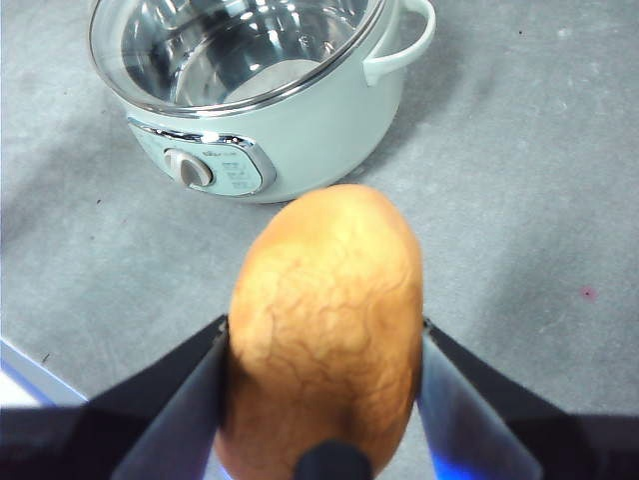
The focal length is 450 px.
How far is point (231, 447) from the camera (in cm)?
10.4
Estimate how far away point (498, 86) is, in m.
0.43
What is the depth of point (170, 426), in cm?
8.6
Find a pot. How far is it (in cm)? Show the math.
Location: (300, 140)
Edge pixels: (121, 101), (399, 101)
Apparent span = 399 − 121 = 278 px
Real span ≈ 22.2 cm
Distance from the camera = focal length × real span / apparent span = 450 × 22.2 / 278 = 35.9 cm
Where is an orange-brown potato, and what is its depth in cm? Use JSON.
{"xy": [324, 300], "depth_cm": 9.7}
